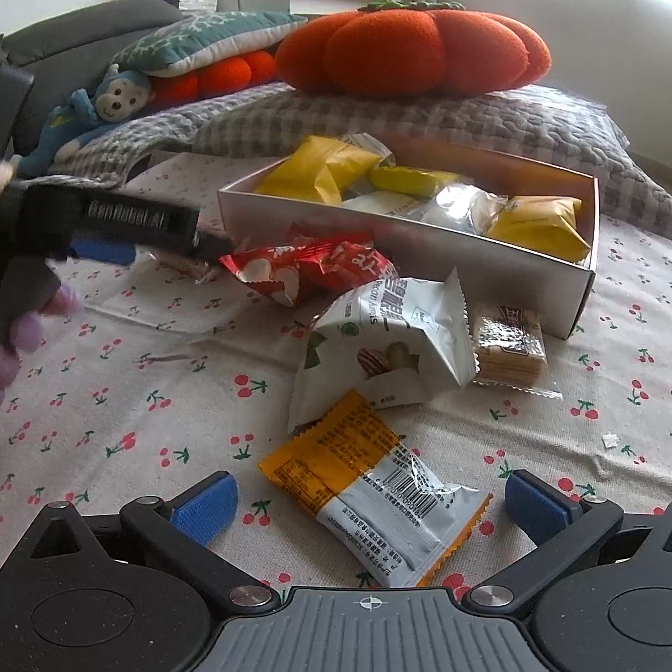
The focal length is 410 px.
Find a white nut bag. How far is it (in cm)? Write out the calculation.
Location: (388, 347)
Edges: (298, 365), (468, 326)
Apparent size = sqrt((468 - 298)^2 + (365 - 326)^2) = 174 px
True size: about 6.9 cm
Depth = focal length * true size / apparent size = 410 * 6.9 / 174 = 16.3 cm
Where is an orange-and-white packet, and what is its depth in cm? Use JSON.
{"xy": [376, 496], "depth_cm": 13.6}
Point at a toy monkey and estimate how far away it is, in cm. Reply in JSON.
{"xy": [111, 106], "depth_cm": 51.3}
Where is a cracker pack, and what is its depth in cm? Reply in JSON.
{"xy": [508, 342], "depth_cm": 17.7}
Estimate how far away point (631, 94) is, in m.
1.38
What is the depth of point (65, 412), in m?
0.18
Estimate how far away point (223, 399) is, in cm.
18.4
